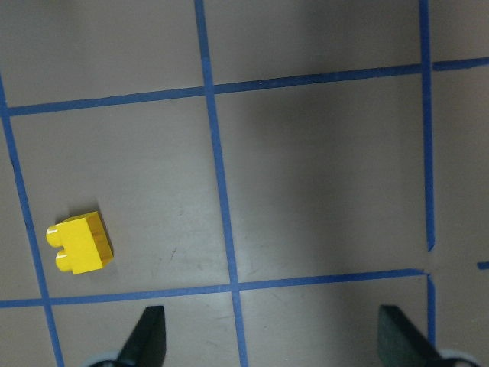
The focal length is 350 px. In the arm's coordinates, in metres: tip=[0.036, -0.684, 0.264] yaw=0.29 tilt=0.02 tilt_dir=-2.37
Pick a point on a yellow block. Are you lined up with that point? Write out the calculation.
Yellow block: at (87, 252)
Spot straight below the gripper: (263, 206)
Offset right in the image ≈ -0.200 m
Offset up in the image ≈ -0.045 m
Image right, in the arm's axes = (cos(yaw), sin(yaw)) = (cos(0.29), sin(0.29)) = (0.958, 0.286)
Image up, in the arm's axes = (-sin(yaw), cos(yaw)) = (-0.286, 0.958)
Move = offset right × image right + offset up × image up = -0.200 × (0.958, 0.286) + (-0.045) × (-0.286, 0.958) = (-0.179, -0.100) m
New position = tip + move = (0.036, -0.684) + (-0.179, -0.100) = (-0.143, -0.784) m
Distance to move = √((-0.179)² + (-0.100)²) = 0.205 m
Lined up (within 0.02 m)? 0.205 ≥ 0.02, so no
